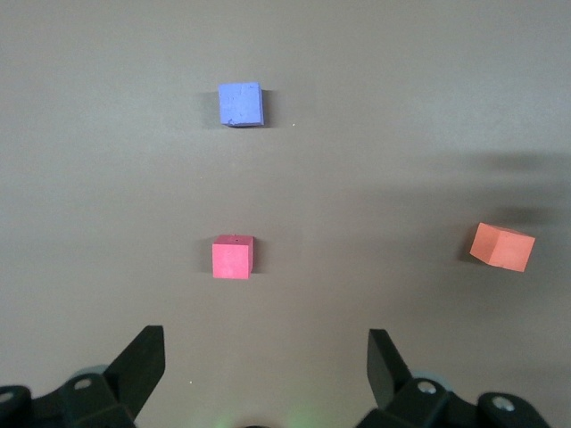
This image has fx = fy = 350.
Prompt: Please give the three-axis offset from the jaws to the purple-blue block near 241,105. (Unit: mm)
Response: left 61 mm, up 199 mm, forward 375 mm

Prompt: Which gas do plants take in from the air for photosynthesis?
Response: Carbon dioxide

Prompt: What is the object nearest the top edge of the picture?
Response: A blue block

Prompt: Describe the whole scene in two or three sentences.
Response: A plain grey surface holds three separate blocks: a blue one towards the top, a pink one below it and an orange one over on the right. Soft shadows fall around the blocks. Two black gripper fingers reach in from the bottom corners.

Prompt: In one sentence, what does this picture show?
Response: Three coloured blocks, one blue, one pink and one orange, sit apart on a plain grey surface in front of a black gripper.

